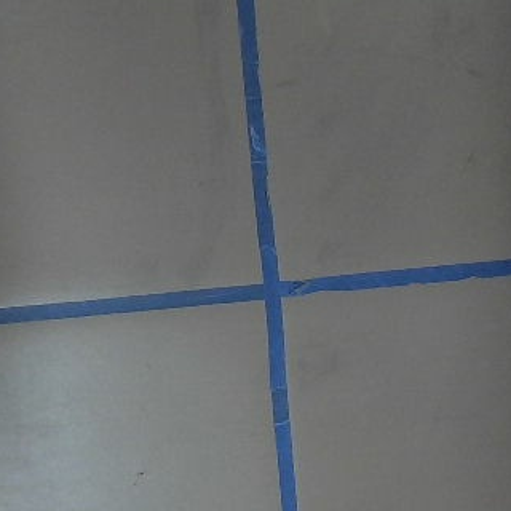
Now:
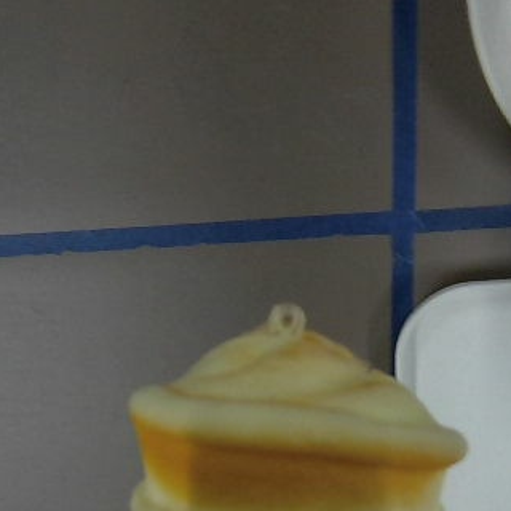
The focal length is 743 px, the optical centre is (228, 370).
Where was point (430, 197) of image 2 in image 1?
out of view
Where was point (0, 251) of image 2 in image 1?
[362, 285]
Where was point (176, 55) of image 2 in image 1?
[505, 141]
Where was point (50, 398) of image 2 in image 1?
[386, 403]
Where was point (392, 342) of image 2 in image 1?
out of view
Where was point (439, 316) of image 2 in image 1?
out of view
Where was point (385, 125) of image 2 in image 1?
out of view
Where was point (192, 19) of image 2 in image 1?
out of view
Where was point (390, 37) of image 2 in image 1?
out of view
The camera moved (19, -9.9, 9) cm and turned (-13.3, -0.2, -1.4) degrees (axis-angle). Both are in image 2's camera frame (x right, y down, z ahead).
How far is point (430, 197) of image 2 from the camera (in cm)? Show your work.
Same point in image 1: out of view, so can't triangulate
Depth ≈ 32.2 cm
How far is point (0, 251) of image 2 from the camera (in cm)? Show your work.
Same point in image 1: (362, 285)
Lens distortion: small
With the camera's turn undone = (362, 285) rotated by (13.3, 0.2, 1.4) degrees = (377, 106)
Shift in x = 377 − 0 = 377 px
Pixels from centre = 377 − 228 = 149 px
Depth = (focal length × move right − pixels from centre × move ahead) ÷ shift = (743 × 19 − 149 × 9) ÷ 377 = (14117 − 1341) ÷ 377 = 12776 ÷ 377 = 33.9 cm
